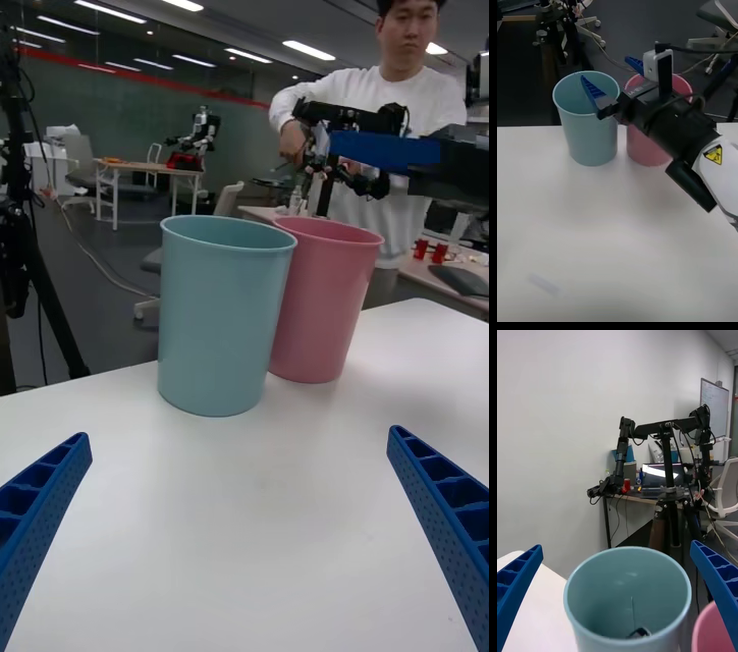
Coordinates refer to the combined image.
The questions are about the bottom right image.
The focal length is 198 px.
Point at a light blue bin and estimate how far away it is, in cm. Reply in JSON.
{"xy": [627, 596], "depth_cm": 34.2}
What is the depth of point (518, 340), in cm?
119.2
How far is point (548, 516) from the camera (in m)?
1.48
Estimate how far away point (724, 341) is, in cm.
388.4
